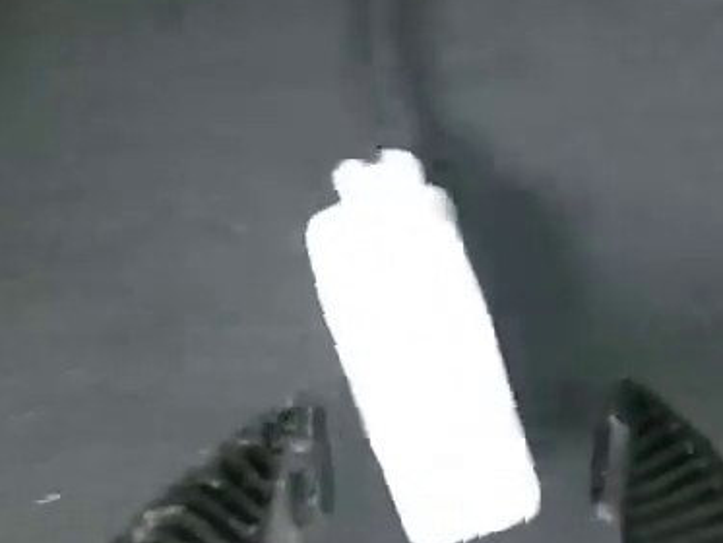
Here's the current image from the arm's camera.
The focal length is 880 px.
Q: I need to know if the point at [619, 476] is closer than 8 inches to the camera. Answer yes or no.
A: Yes
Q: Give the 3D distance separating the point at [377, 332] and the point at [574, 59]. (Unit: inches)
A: 1.9
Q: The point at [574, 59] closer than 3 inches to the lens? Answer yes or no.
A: No
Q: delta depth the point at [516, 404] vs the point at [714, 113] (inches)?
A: 1.2
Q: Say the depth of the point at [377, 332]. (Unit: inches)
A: 4.8
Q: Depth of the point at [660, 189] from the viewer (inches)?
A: 5.1
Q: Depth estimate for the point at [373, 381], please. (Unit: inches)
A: 4.9
